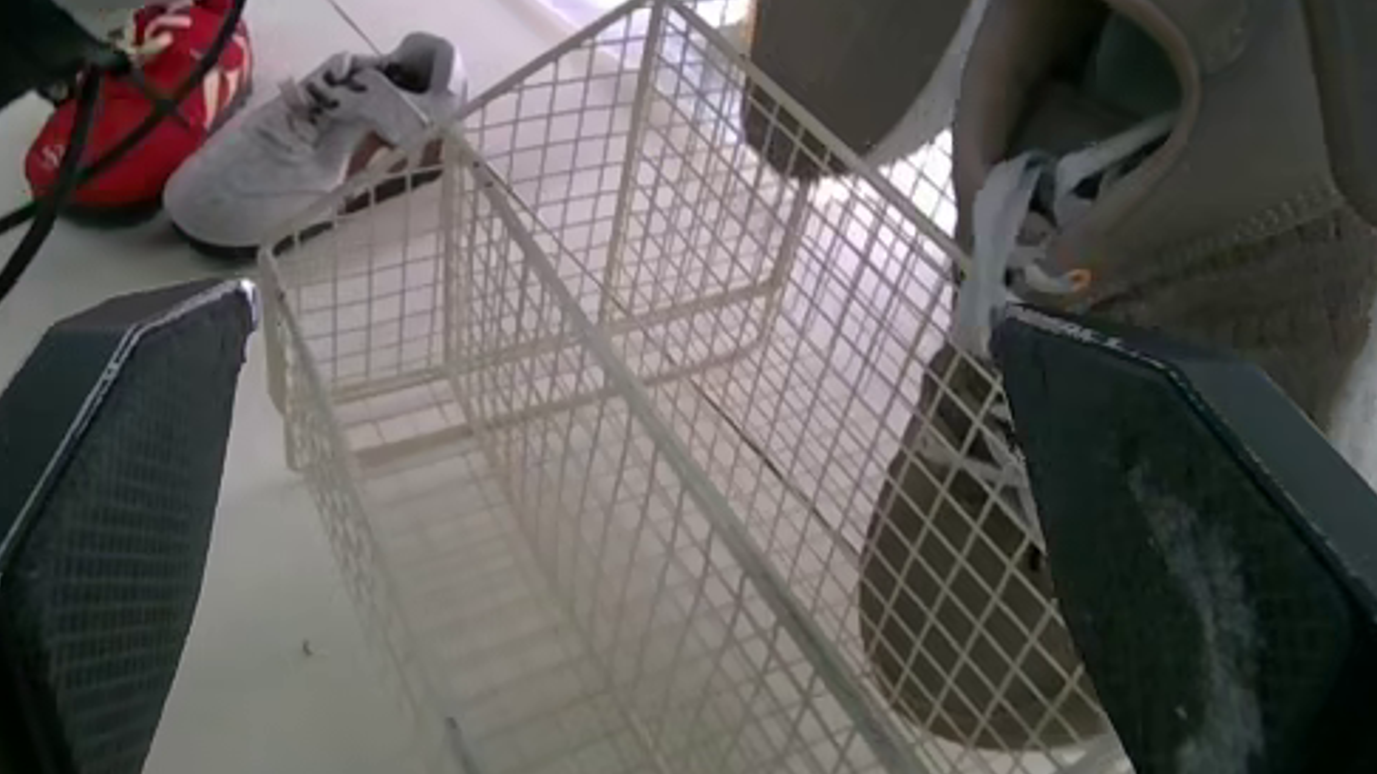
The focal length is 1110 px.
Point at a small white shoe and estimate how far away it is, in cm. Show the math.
Location: (298, 146)
Edge pixels: (180, 232), (447, 41)
Size in the image = √((447 - 180)² + (232 - 41)²) = 328 px
Real size ≈ 15.1 cm
Depth = focal length × real size / size in the image = 1110 × 15.1 / 328 = 51.1 cm
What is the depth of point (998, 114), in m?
0.23
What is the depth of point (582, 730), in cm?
34.7
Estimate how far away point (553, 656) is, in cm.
36.7
